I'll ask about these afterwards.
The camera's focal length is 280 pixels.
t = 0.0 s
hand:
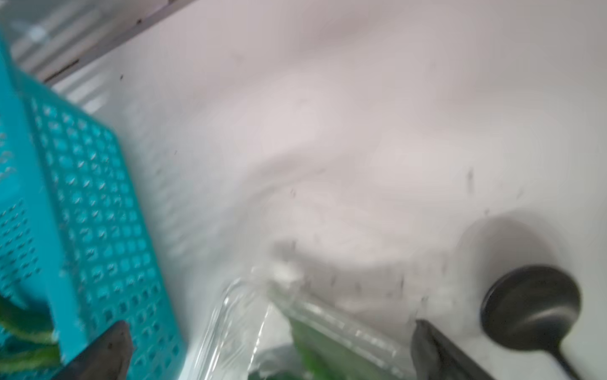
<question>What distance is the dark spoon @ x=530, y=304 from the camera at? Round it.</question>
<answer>About 16 centimeters</answer>
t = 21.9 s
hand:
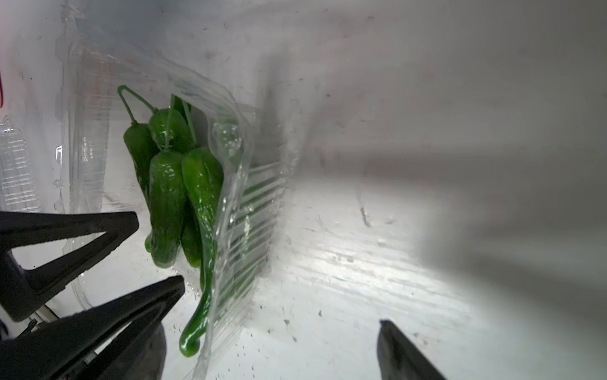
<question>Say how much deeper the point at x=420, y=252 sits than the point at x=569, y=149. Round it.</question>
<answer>About 3 centimeters</answer>
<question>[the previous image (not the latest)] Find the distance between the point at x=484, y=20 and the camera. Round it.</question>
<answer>About 18 centimeters</answer>
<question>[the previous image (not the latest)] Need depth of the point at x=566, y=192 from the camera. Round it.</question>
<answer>About 18 centimeters</answer>
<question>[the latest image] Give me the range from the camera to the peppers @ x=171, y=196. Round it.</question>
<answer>About 14 centimeters</answer>
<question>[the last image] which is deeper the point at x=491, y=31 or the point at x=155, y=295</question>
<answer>The point at x=155, y=295</answer>
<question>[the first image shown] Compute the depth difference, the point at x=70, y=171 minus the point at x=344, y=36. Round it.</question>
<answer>About -4 centimeters</answer>
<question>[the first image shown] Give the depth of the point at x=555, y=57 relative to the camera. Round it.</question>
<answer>About 18 centimeters</answer>
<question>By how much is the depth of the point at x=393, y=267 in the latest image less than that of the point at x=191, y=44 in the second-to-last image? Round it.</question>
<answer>9 centimeters</answer>
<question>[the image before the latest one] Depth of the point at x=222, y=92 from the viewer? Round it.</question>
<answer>About 21 centimeters</answer>
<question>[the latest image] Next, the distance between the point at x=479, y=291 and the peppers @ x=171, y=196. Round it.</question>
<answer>About 14 centimeters</answer>
